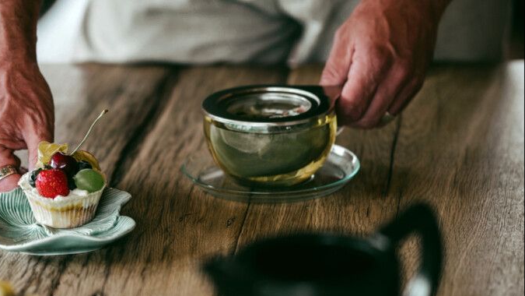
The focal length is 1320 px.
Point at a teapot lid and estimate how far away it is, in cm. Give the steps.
Location: (269, 105)
Opposite edges: (204, 110), (334, 102)
Size in the image = sqrt((334 - 204)^2 + (110 - 102)^2) = 130 px
Physical size: about 11.3 cm
Distance from the camera = focal length * physical size / size in the image = 1320 * 11.3 / 130 = 114.7 cm
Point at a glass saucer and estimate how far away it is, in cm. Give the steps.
Location: (301, 192)
Opposite edges: (184, 174), (355, 174)
Size in the image = 355 - 184 = 171 px
Physical size: about 15.1 cm
Distance from the camera = focal length * physical size / size in the image = 1320 * 15.1 / 171 = 116.6 cm
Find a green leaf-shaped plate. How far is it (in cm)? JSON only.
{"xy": [42, 237], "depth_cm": 105.2}
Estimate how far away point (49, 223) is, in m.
1.091
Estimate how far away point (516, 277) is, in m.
0.984
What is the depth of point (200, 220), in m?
1.102
